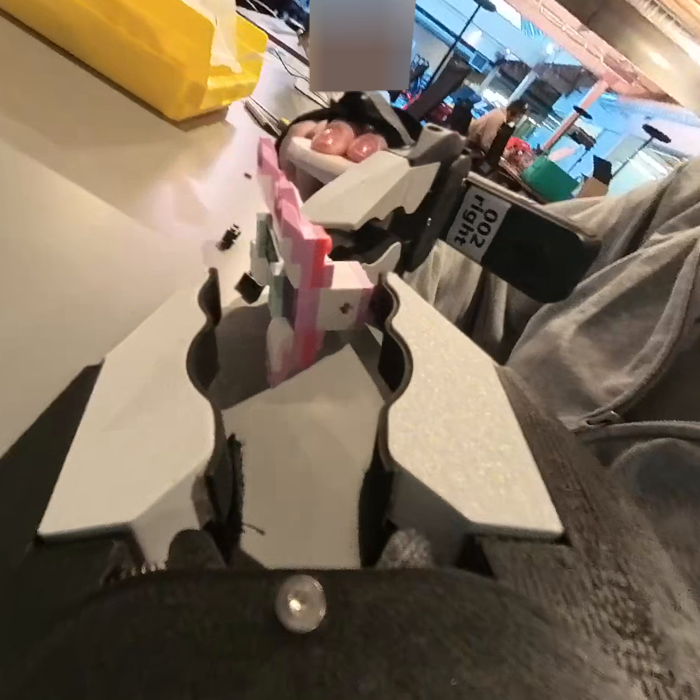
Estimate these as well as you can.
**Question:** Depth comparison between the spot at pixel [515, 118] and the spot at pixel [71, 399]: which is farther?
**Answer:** spot at pixel [515, 118]

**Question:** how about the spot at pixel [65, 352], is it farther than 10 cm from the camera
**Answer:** yes

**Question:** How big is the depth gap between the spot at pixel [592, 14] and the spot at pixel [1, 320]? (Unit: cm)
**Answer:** 485.2

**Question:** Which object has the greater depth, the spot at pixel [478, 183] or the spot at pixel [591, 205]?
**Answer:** spot at pixel [591, 205]

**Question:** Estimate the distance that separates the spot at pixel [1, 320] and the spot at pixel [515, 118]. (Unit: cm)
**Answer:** 524.5

